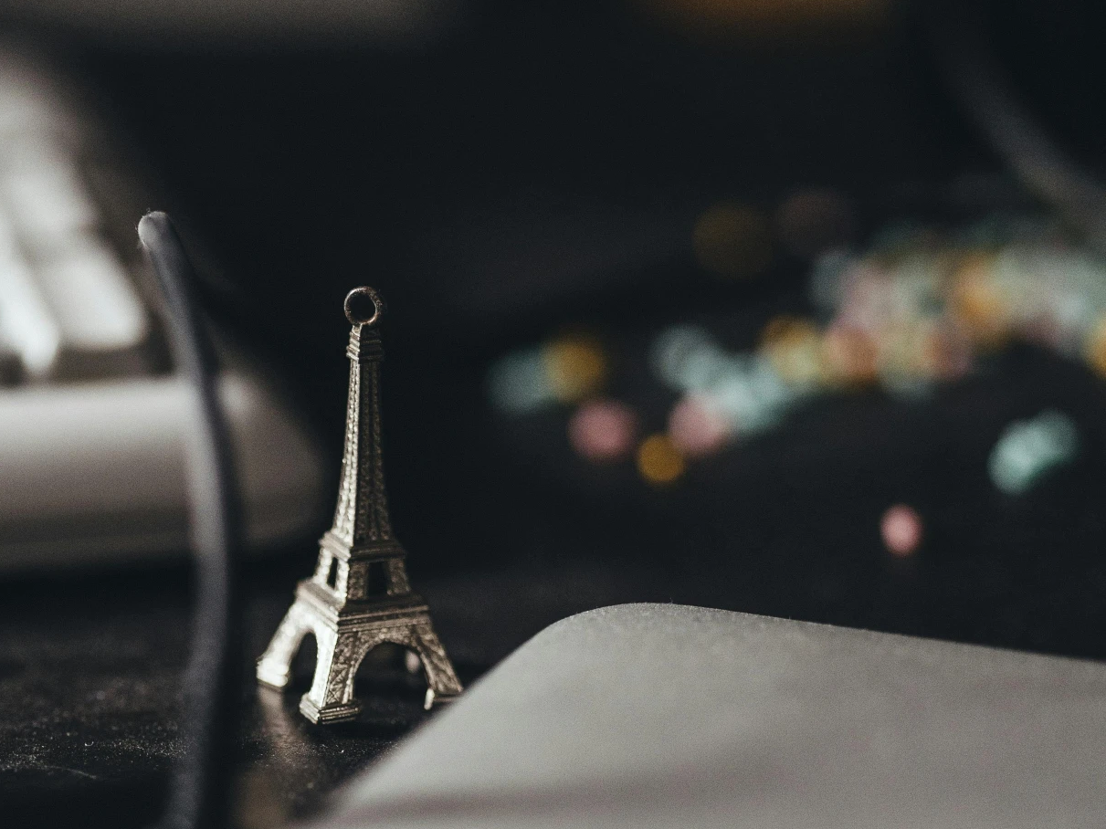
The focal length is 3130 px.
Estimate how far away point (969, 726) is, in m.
0.299
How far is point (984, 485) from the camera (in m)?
0.397
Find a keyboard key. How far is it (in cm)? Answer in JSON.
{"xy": [94, 312], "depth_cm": 37.7}
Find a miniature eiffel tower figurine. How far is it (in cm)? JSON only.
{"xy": [355, 563], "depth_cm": 32.1}
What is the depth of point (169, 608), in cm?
35.4
